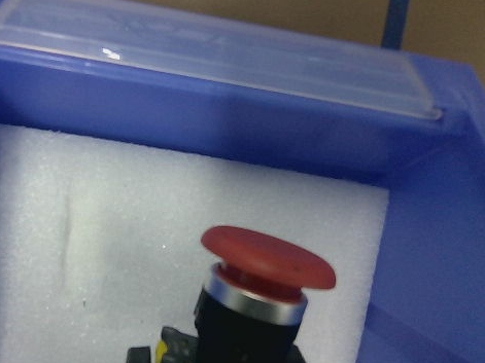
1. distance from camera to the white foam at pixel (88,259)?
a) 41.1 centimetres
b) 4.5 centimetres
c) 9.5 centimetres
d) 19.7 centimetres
d) 19.7 centimetres
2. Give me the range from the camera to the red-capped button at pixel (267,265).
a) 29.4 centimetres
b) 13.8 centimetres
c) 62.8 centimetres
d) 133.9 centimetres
b) 13.8 centimetres
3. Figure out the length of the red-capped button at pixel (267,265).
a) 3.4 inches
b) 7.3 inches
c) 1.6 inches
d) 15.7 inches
c) 1.6 inches
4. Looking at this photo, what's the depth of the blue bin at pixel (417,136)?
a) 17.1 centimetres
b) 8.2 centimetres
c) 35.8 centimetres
a) 17.1 centimetres
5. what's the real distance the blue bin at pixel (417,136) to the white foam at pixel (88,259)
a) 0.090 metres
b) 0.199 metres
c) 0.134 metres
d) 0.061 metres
c) 0.134 metres
